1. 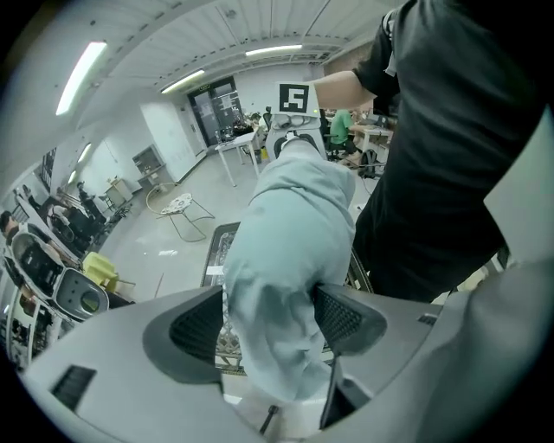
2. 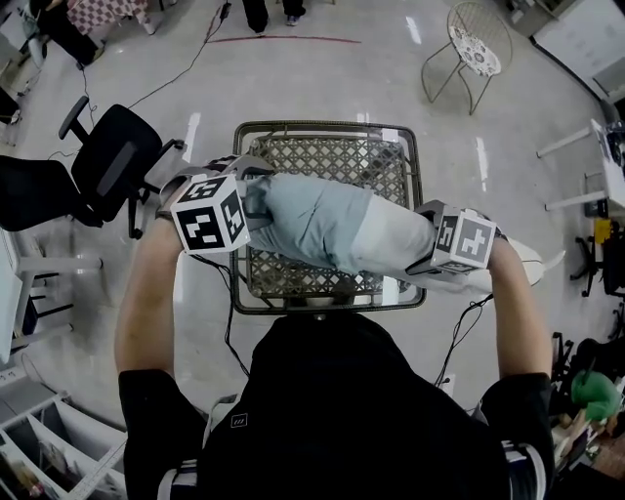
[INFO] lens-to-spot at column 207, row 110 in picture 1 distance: 3.8 m.
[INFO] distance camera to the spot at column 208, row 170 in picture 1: 3.4 m.
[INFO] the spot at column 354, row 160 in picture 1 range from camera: 2.0 m.
